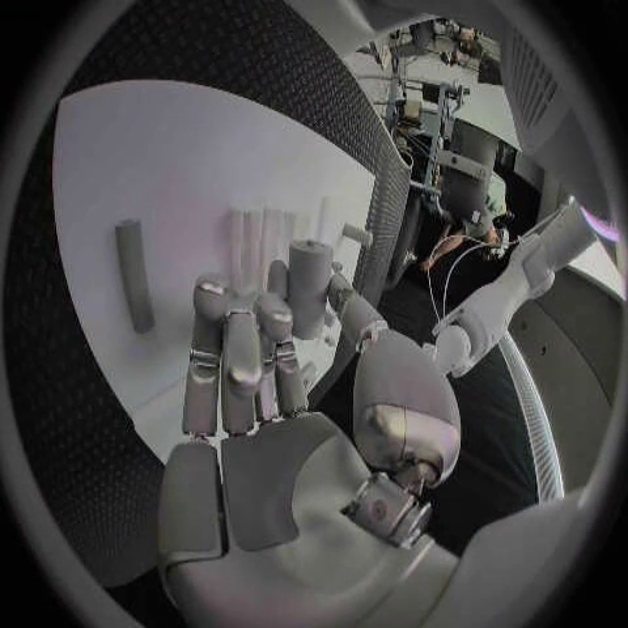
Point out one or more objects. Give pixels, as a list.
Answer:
- grey cylinder [308,284]

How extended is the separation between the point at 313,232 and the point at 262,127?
10.7 cm

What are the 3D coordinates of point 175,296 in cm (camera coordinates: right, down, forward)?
(-9.1, -0.9, 10.0)

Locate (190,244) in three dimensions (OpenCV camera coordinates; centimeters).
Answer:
(-7.8, -3.6, 9.7)

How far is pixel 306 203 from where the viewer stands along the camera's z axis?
0.563ft

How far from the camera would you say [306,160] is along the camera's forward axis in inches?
5.86

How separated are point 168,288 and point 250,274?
0.223ft

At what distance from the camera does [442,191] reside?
0.840 metres

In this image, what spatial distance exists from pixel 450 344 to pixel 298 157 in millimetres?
392

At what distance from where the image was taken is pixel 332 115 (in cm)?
15.1

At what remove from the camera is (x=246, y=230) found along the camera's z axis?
123 millimetres

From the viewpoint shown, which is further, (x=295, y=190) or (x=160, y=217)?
(x=295, y=190)

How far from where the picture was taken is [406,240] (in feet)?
4.003

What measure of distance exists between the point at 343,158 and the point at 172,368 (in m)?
0.263

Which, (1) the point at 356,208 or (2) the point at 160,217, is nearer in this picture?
(2) the point at 160,217

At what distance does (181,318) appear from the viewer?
108 mm

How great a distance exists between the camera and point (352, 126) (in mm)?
183
